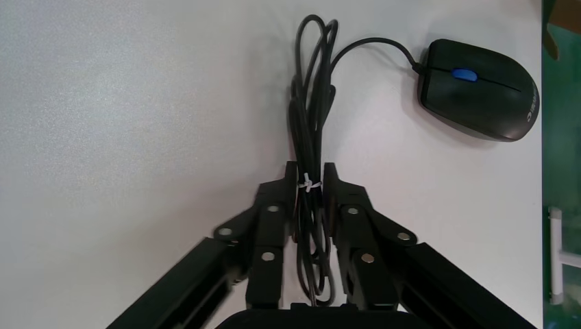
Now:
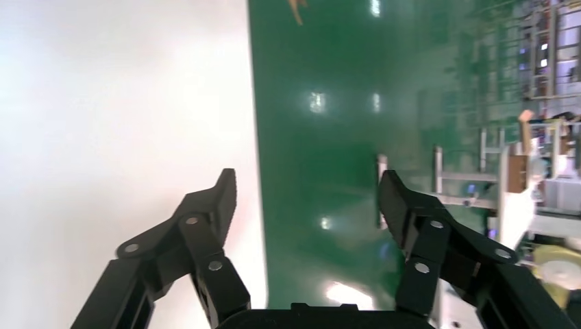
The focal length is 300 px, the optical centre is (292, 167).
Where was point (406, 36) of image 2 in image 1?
out of view
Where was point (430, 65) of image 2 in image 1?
out of view
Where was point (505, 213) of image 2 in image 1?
out of view
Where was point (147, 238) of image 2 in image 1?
on the gripper
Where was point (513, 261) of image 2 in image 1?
on the gripper
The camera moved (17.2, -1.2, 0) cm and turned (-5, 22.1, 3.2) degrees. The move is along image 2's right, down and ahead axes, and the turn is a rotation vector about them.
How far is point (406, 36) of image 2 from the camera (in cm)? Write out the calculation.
In image 1: out of view, so can't triangulate
Depth ≈ 164.5 cm
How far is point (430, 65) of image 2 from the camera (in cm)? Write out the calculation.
In image 1: out of view, so can't triangulate
Depth ≈ 185.2 cm
